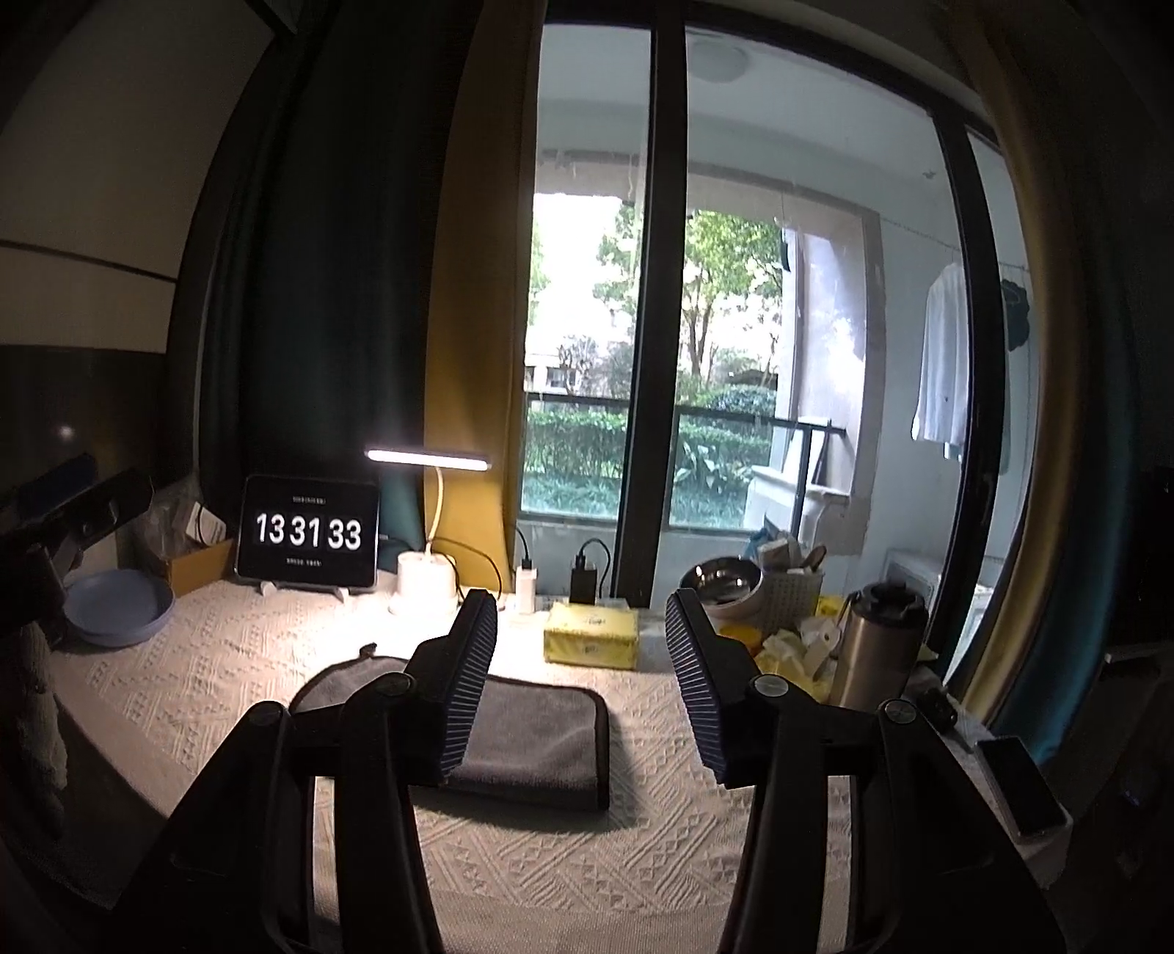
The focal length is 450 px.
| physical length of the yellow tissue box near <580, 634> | 11.7 cm. |
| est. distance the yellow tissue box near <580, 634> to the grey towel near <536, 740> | 17.6 cm. |
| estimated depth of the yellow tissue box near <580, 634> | 53.8 cm. |
